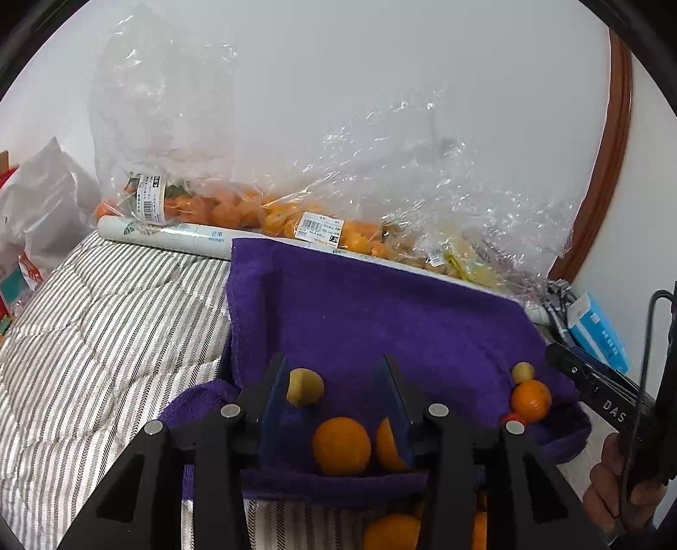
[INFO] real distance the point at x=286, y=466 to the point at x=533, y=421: 21.5 cm
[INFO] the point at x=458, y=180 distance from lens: 35.5 cm
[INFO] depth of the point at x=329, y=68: 29.2 cm
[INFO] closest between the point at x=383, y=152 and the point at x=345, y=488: the point at x=345, y=488
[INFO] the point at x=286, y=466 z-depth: 11.9 cm
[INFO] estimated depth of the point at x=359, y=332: 22.9 cm
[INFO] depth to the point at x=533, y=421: 16.5 cm
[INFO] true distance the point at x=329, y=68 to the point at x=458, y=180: 24.9 cm
